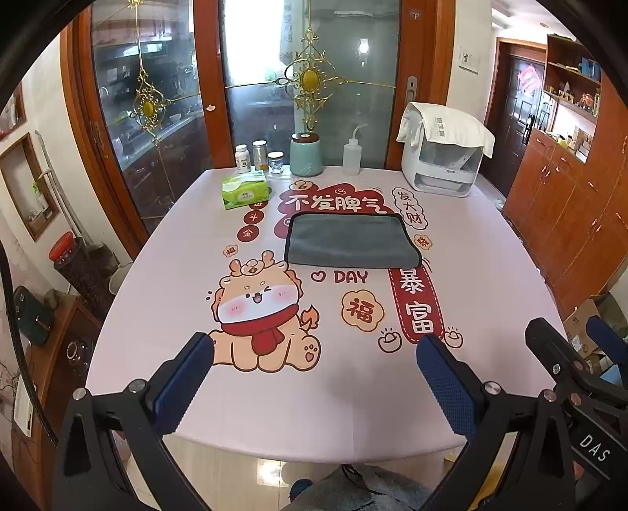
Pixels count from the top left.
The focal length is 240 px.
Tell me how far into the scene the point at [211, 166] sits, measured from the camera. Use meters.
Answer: 0.924
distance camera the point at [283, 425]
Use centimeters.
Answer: 29.8
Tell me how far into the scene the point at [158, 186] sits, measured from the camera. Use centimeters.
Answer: 98.0
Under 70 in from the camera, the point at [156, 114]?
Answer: yes
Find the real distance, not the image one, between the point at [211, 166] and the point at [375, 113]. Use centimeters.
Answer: 70.5
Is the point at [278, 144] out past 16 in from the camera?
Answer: yes
